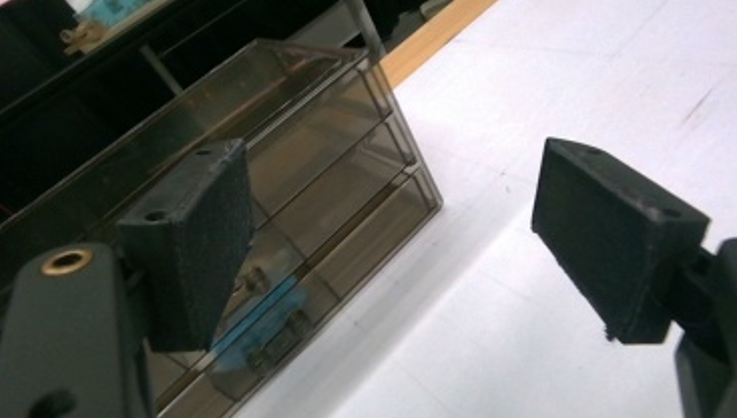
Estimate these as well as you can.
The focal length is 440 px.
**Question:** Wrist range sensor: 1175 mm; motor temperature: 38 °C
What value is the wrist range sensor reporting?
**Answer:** The wrist range sensor is reporting 1175 mm.

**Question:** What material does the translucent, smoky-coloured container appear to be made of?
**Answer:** Transparent tinted plastic.

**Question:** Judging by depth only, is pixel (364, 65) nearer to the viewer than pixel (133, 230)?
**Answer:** No.

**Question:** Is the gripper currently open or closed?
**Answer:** It is open.

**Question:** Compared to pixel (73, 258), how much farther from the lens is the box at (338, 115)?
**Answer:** ~12.7 cm.

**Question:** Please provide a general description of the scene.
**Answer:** Two dark gripper fingers extend into view above a white surface. Between and behind them stands a translucent, smoky-coloured container divided into compartments, with a blue item visible inside. The area in the upper left background is mostly dark.

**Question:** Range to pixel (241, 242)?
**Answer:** ~10.5 cm.

